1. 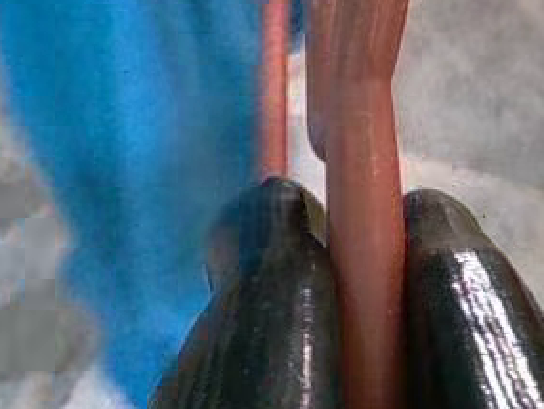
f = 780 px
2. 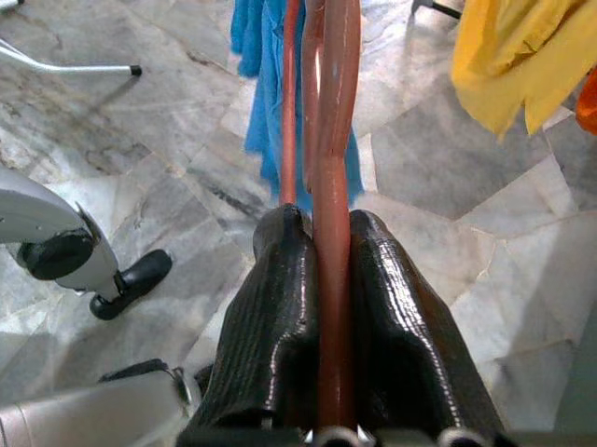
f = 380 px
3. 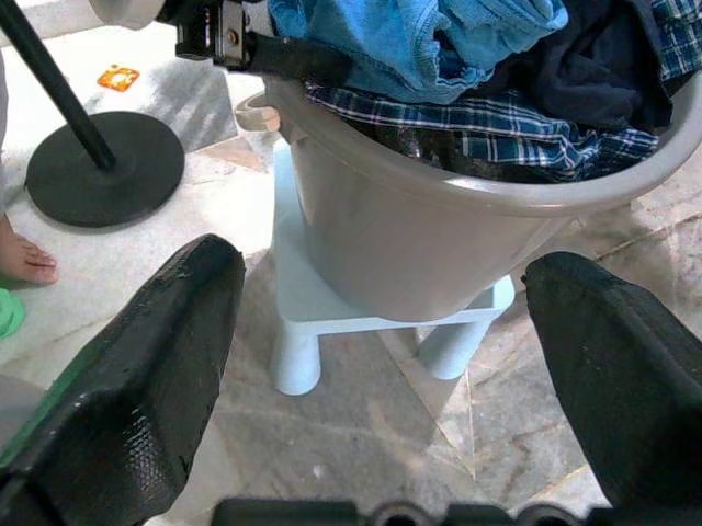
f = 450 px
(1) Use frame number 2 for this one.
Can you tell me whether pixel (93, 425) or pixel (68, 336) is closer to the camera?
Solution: pixel (93, 425)
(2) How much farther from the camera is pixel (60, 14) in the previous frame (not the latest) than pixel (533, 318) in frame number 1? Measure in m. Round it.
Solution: 1.02 m
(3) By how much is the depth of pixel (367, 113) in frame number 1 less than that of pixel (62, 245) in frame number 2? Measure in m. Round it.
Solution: 0.38 m
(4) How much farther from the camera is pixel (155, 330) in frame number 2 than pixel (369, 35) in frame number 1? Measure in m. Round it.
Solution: 0.68 m
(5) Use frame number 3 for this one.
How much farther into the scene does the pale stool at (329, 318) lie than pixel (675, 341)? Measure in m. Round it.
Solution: 0.43 m
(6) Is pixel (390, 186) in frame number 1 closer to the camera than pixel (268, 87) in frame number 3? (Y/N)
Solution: Y
